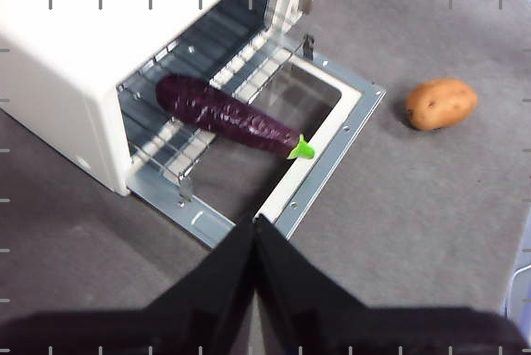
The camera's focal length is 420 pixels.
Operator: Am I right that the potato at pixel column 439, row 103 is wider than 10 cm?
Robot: no
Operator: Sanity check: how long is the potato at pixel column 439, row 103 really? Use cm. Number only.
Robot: 9.0
